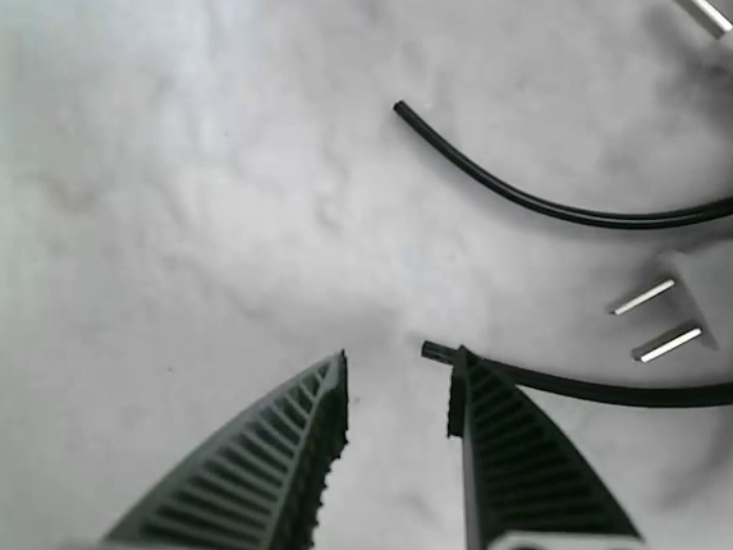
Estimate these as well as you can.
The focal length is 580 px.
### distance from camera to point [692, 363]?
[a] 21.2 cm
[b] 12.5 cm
[b] 12.5 cm

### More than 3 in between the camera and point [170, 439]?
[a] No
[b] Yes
[b] Yes

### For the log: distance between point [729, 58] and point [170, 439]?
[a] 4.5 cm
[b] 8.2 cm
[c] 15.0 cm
[c] 15.0 cm

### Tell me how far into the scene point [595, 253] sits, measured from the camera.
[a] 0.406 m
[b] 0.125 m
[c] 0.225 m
[b] 0.125 m

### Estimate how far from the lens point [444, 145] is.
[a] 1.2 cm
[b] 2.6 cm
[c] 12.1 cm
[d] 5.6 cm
[c] 12.1 cm

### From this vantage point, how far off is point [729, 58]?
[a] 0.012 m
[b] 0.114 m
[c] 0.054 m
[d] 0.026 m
[b] 0.114 m

